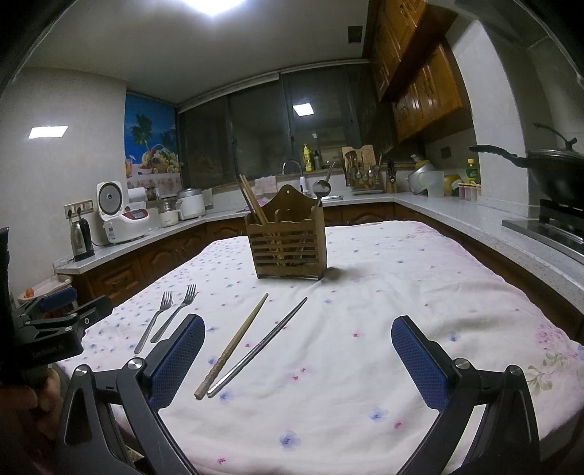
(1) Given the spot at pixel column 277, row 366 and the spot at pixel column 140, row 227, return the one closer to the camera. Answer in a sentence.
Solution: The spot at pixel column 277, row 366 is nearer the lens.
(2) From where this photo was taken, how far away is the spot at pixel column 286, row 170? Answer in a sentence.
Solution: The spot at pixel column 286, row 170 sits about 198.2 centimeters away.
(3) the depth at the spot at pixel column 351, row 217? Tell me briefly.
Solution: Somewhere near 145.8 centimeters.
(4) please estimate depth for the spot at pixel column 205, row 402
Answer in a sentence.
Solution: I'd say 16.7 centimeters.
(5) Along the viewing direction, how far away is the spot at pixel column 187, row 109? Tell me briefly.
Solution: Approximately 208.0 centimeters.
(6) Depth to the spot at pixel column 355, row 335, please. Tell me briefly.
Solution: About 24.8 centimeters.
(7) How distant is the spot at pixel column 351, row 217 from the spot at pixel column 187, row 109? Tell me briefly.
Solution: Looks like 232.2 centimeters.
